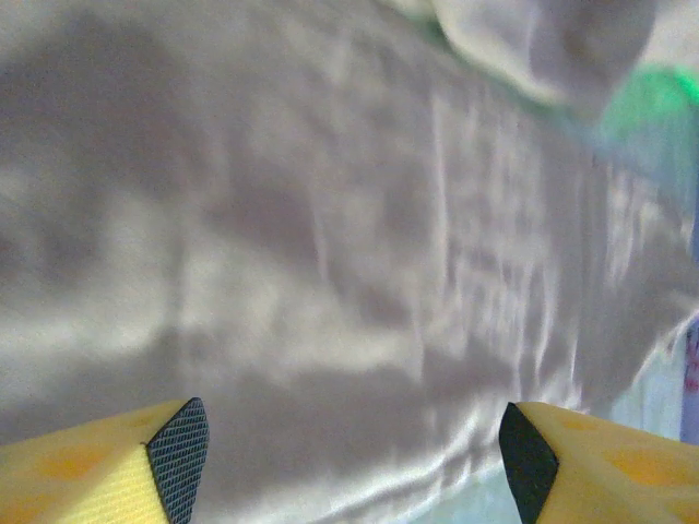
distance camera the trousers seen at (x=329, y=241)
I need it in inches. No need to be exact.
7 in
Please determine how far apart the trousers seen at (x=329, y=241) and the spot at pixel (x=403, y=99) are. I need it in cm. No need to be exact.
9 cm
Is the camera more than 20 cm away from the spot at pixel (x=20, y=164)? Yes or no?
no
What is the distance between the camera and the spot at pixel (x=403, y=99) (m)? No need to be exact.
0.22 m
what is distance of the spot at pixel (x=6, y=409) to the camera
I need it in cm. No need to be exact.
12 cm
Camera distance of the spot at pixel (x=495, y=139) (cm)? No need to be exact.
28 cm
